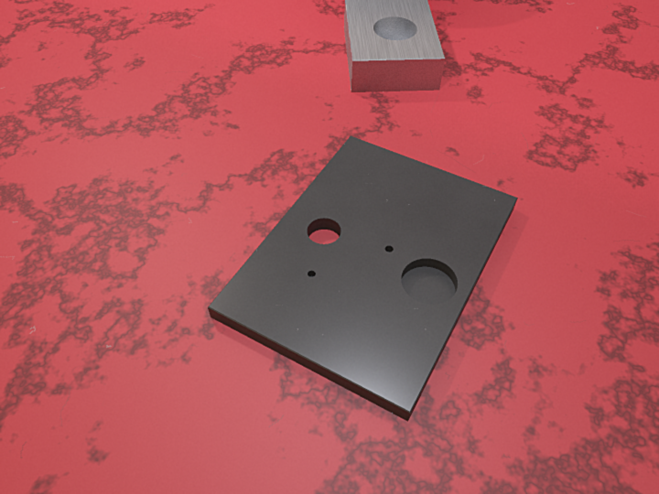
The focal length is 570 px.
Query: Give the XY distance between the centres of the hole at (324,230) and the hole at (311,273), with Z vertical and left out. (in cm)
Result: 3 centimeters
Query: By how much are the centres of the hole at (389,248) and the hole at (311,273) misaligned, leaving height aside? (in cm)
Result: 4 centimeters
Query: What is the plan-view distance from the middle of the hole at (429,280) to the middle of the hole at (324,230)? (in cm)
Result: 6 centimeters
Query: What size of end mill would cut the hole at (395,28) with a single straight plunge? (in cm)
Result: 3 centimeters
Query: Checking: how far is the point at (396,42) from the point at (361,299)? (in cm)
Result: 21 centimeters
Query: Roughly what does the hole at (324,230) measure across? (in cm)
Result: 2 centimeters
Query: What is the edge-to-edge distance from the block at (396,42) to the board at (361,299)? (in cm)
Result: 6 centimeters
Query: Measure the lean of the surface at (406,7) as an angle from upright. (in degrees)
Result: 90°
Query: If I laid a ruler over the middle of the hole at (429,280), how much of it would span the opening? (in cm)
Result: 3 centimeters
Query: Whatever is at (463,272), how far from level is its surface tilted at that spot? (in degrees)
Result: 0°
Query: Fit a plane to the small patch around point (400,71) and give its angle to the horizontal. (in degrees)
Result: 90°
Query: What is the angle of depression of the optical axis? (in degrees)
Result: 51°
